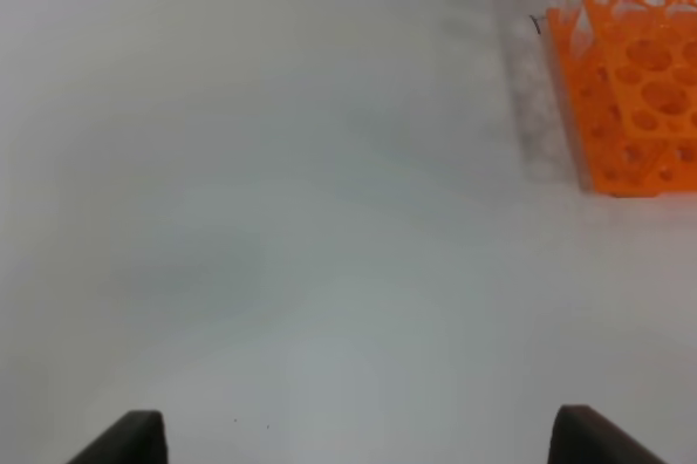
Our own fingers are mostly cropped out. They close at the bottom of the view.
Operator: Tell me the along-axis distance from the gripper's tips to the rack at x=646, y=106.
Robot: Something like 0.31 m.
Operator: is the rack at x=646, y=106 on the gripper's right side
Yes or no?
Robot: Yes.
